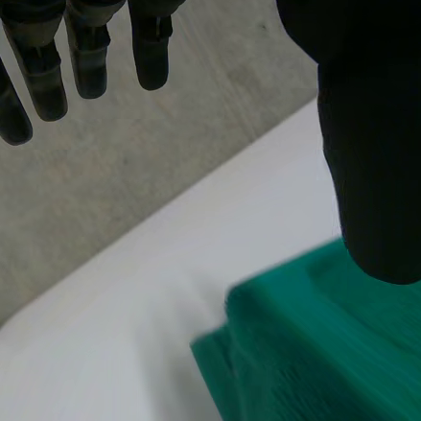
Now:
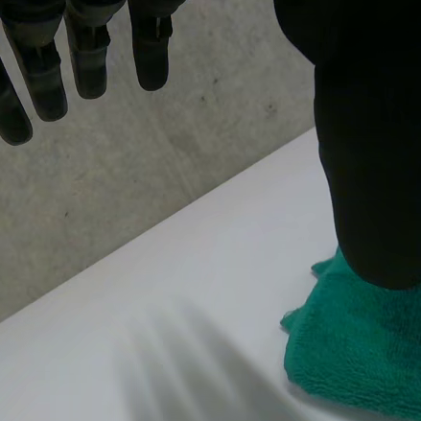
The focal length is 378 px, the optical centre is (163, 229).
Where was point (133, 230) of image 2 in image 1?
[194, 175]
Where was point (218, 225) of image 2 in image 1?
[293, 158]
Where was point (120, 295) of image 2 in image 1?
[196, 236]
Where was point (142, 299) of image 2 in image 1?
[223, 236]
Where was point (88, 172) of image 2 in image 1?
[145, 116]
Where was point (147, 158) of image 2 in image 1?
[205, 97]
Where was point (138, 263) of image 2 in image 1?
[207, 205]
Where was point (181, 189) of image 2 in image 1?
[242, 129]
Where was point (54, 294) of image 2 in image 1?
[119, 244]
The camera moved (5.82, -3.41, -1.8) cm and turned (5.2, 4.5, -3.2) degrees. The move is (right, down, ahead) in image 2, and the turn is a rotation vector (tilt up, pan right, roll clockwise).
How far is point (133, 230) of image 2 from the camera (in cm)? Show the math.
In image 1: (194, 175)
Lens distortion: small
Corrected for the turn = (194, 175) rotated by (-5.2, -4.5, 3.2) degrees = (166, 211)
Parallax in x = 166 - 133 = 33 px
Pixels from centre = 166 - 163 = 3 px
Depth = (focal length * move right - pixels from centre * move ahead) / parallax = (378 * 5.82 - 3 * (-1.8)) / 33 = (2199.96 - (-5.4)) / 33 = 2205.36 / 33 = 66.8 cm
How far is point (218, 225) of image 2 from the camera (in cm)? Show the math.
In image 1: (293, 158)
Lens distortion: small
Corrected for the turn = (293, 158) rotated by (-5.2, -4.5, 3.2) degrees = (262, 201)
Parallax in x = 262 - 218 = 44 px
Pixels from centre = 262 - 163 = 99 px
Depth = (focal length * move right - pixels from centre * move ahead) / parallax = (378 * 5.82 - 99 * (-1.8)) / 44 = (2199.96 - (-178.2)) / 44 = 2378.16 / 44 = 54.0 cm
